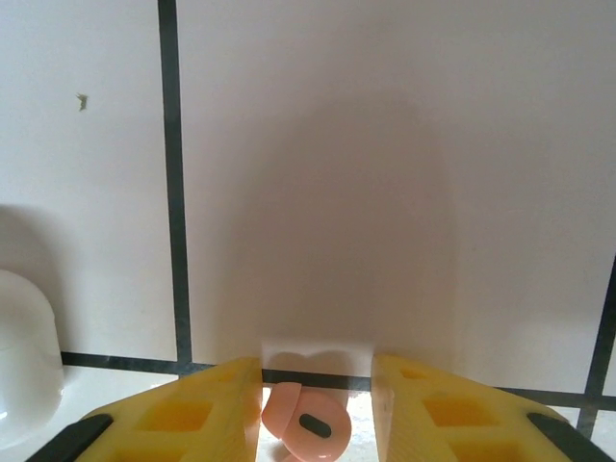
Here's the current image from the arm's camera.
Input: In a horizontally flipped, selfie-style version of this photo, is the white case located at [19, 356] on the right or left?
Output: Right
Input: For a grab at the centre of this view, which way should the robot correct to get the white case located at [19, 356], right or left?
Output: Left
